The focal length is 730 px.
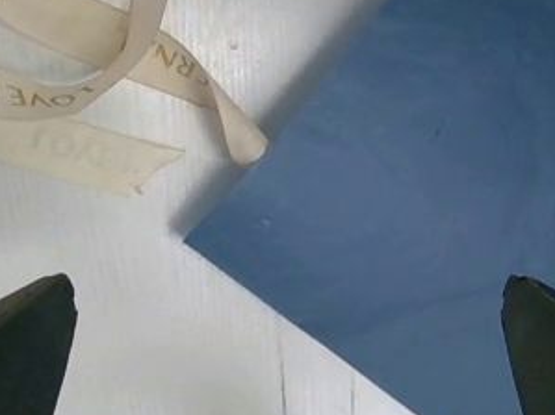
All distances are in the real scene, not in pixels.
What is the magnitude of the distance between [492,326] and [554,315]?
30.9cm

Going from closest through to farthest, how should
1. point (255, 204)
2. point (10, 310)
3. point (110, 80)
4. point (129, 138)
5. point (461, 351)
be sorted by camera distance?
point (10, 310)
point (110, 80)
point (129, 138)
point (255, 204)
point (461, 351)

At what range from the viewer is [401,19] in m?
0.338

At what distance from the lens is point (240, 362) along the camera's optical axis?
358mm

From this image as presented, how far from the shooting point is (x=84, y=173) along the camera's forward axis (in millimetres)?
303

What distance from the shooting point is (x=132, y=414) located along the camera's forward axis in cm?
34.3

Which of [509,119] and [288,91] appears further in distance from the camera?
[509,119]

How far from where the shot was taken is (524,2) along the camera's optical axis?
36.4 cm

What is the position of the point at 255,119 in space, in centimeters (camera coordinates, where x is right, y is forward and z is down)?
(-1.0, 32.9, -4.0)

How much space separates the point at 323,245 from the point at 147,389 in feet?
0.353

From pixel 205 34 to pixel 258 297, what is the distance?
0.124m

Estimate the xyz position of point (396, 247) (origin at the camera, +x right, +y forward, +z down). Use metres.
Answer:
(0.061, 0.372, 0.020)

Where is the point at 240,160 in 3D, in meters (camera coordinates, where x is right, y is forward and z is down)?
(-0.016, 0.315, -0.020)

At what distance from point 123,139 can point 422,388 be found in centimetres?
21.9

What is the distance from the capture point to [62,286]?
14.5cm

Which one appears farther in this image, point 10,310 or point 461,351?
point 461,351

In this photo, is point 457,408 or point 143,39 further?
point 457,408

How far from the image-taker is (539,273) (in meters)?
0.418

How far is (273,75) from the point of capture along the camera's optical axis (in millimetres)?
325

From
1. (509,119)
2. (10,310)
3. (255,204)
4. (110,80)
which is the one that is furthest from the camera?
(509,119)

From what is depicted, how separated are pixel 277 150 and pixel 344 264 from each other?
7.3 centimetres

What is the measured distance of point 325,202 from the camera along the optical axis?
34.6cm

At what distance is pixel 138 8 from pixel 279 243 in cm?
12.3
